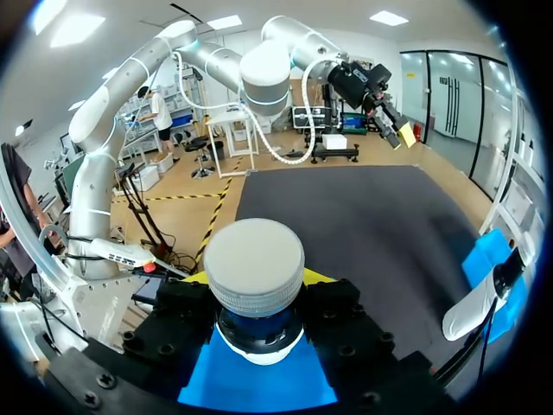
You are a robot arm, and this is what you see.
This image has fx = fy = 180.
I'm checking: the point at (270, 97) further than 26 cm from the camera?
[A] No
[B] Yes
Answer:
[B] Yes
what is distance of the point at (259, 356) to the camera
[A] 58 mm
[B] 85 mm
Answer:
[B] 85 mm
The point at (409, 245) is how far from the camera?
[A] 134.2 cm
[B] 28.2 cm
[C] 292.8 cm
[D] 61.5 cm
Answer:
[B] 28.2 cm
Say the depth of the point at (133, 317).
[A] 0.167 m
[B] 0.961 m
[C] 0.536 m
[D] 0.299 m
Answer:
[D] 0.299 m
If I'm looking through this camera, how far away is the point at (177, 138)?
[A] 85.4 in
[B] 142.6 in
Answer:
[A] 85.4 in
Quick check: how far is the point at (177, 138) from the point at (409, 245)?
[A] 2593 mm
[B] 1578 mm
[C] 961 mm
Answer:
[A] 2593 mm
